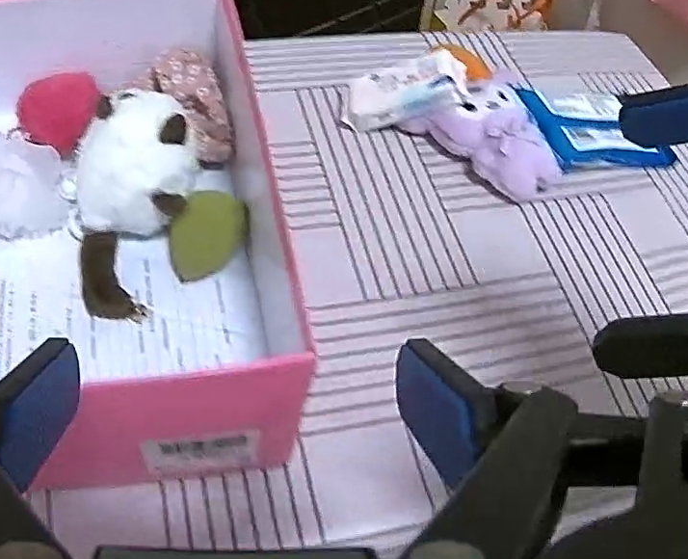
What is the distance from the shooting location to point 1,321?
36.4 cm

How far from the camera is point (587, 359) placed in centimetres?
41.1

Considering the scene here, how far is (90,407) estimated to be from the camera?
0.829ft

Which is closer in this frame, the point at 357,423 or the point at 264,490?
the point at 264,490

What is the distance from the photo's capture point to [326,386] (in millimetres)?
380

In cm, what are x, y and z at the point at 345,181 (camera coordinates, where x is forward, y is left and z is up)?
(47.5, -0.1, 6.4)

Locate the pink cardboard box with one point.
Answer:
(69, 439)

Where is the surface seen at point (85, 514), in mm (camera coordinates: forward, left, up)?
(315, 118, -115)

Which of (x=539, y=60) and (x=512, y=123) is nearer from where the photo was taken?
(x=512, y=123)

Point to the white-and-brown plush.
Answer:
(139, 173)

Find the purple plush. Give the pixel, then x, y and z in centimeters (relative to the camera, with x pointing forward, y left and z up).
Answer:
(498,145), at (47.2, -10.5, 8.8)

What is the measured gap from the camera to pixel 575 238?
0.470 metres

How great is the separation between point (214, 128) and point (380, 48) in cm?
20.9

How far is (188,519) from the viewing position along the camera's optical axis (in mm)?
324

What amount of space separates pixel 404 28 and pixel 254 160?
2.913ft

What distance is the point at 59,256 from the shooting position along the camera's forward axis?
15.70 inches

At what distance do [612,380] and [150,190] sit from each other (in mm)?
287

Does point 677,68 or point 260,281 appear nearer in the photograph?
point 260,281

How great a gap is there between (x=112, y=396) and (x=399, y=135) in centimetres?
32.2

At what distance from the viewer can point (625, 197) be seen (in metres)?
0.501
